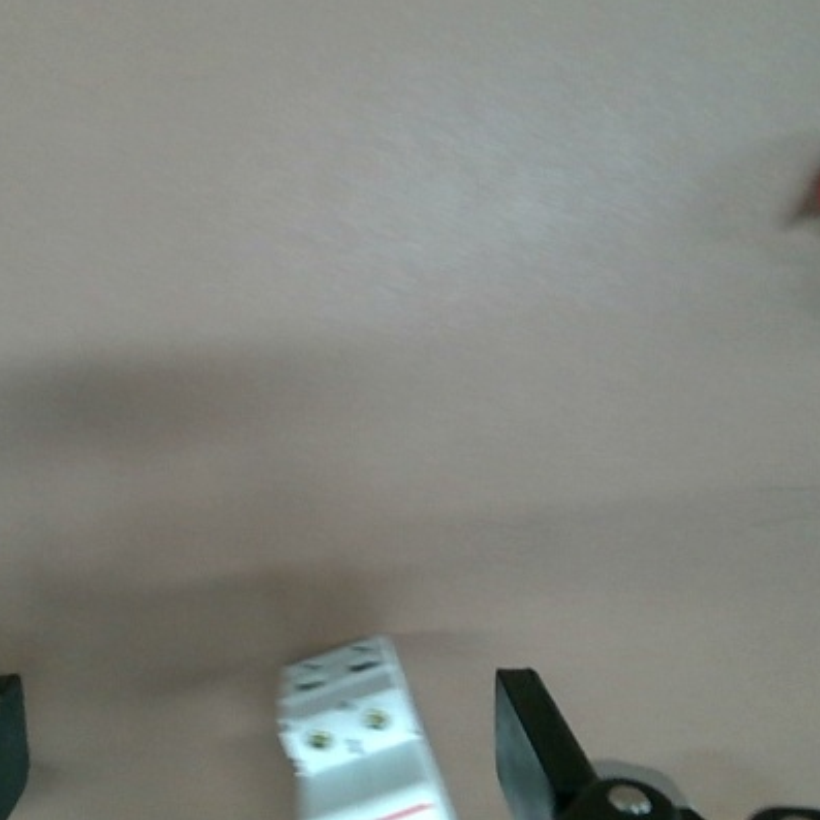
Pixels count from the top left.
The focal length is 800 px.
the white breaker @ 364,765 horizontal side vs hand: Right
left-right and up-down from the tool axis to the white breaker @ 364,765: Right by 1.0 inches, then down by 2.0 inches
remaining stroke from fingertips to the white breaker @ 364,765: 2.1 inches
